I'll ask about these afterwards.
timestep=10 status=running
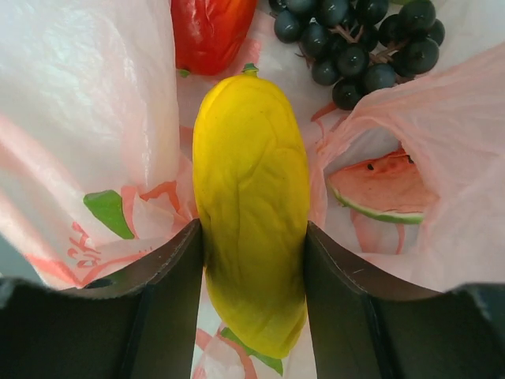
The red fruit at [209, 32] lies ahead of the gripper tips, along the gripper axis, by 8.9cm.
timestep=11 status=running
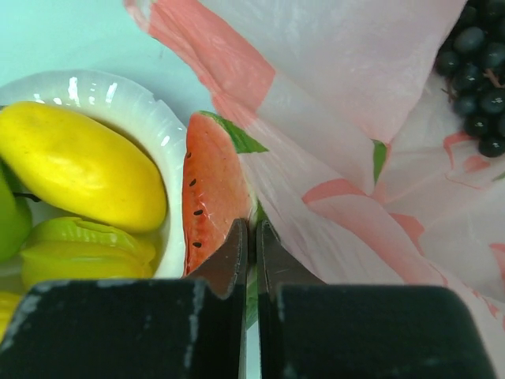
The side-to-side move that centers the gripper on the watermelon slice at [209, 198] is 2.1cm left.
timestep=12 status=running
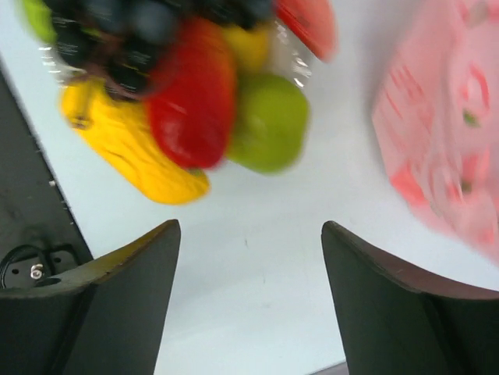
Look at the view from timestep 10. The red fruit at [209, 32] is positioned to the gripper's left.
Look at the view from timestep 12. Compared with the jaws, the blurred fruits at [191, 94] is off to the left.
